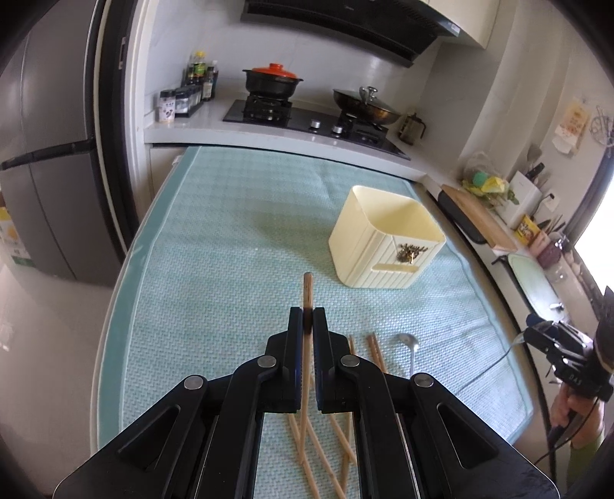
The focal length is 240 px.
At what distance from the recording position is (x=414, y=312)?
1.266 ft

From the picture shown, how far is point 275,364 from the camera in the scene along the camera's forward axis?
74mm

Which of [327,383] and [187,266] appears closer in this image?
[327,383]

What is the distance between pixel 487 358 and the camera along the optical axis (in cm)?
34.8

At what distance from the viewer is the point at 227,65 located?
0.845 m

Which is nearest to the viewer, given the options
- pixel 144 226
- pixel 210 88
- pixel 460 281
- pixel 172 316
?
pixel 172 316

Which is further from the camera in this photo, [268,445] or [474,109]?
[474,109]

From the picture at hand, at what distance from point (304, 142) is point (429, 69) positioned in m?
1.075

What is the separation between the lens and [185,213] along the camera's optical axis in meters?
0.419

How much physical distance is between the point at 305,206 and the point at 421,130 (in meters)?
1.036

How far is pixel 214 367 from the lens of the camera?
0.250 m

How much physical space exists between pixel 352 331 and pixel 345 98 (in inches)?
35.06

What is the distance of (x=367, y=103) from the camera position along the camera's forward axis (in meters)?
0.759

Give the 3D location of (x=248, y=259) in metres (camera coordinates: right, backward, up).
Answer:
(-0.093, -0.382, -0.009)

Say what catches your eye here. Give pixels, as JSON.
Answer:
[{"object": "single wooden chopstick", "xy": [307, 294]}]

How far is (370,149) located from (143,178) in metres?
0.821

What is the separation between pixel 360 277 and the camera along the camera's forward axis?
1.229 ft

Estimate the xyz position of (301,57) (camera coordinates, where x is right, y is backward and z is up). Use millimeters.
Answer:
(-18, -880, 982)
